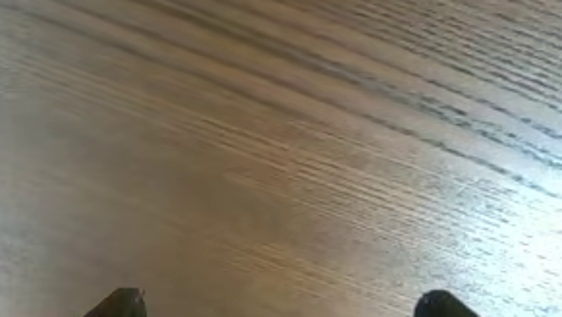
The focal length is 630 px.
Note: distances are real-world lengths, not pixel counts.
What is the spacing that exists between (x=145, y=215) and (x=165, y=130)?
4.3 centimetres

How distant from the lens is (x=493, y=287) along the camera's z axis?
235mm

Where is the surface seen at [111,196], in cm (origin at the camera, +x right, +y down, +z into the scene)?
(-6.7, 1.4, 25.0)

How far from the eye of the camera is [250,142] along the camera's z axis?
0.22 m

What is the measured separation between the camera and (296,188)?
0.23 m

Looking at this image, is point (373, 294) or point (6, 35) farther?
point (373, 294)

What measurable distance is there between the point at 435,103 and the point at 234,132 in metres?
0.07

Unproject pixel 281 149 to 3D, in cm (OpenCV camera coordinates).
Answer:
(0.0, -0.3, 21.9)

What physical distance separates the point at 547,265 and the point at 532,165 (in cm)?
4.3

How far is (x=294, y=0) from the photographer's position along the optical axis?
0.612ft

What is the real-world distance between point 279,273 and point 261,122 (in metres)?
0.07

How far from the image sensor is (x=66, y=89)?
225 mm

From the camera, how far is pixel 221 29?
0.20 metres

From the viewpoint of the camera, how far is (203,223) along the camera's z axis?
248mm

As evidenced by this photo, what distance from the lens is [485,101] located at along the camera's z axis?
0.19 m

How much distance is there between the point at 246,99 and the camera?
0.21 m

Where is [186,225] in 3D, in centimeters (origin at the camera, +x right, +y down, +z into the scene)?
(-3.7, 2.6, 25.0)

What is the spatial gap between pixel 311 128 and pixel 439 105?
0.04 meters

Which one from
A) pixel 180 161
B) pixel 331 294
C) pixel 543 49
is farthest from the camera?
pixel 331 294

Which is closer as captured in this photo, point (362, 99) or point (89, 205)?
point (362, 99)

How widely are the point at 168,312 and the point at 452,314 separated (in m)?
0.22

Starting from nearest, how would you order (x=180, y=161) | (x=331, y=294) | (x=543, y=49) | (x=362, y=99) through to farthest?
(x=543, y=49), (x=362, y=99), (x=180, y=161), (x=331, y=294)

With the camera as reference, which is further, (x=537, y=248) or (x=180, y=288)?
(x=180, y=288)
